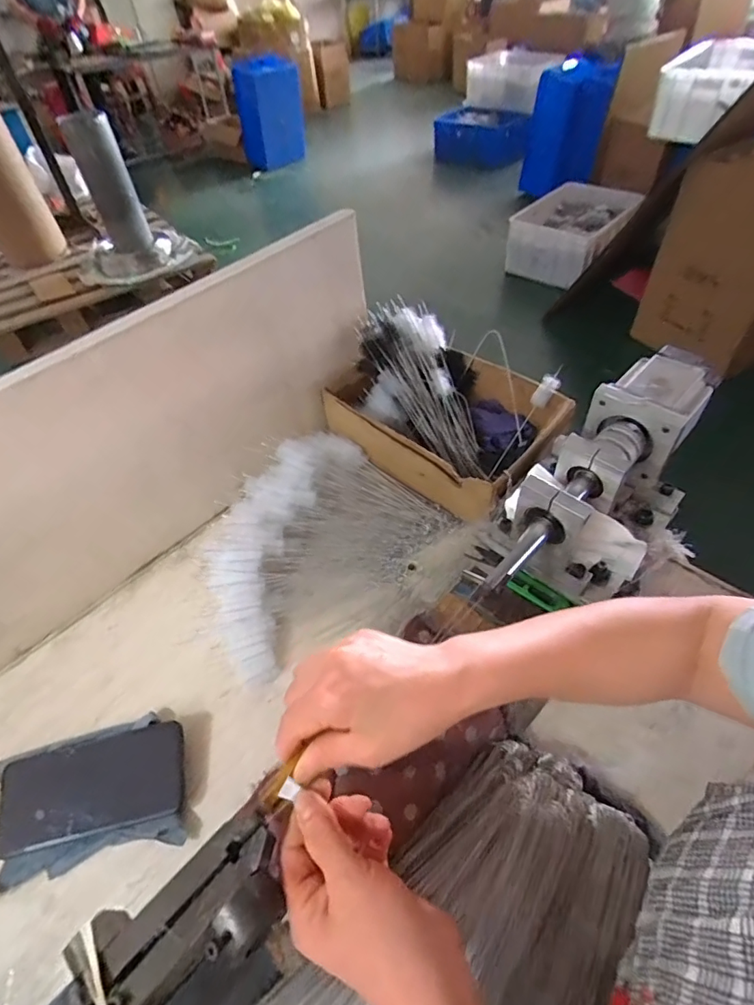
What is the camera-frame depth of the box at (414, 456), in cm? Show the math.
Edge pixels: (350, 370), (522, 477)
Real size across the line of sight: about 26.3 cm
Size in the image = sqrt((522 - 350)^2 + (477 - 370)^2) = 203 px
Focal length: about 510 px
Distance from the camera = focal length * real size / size in the image = 510 * 26.3 / 203 = 66.1 cm
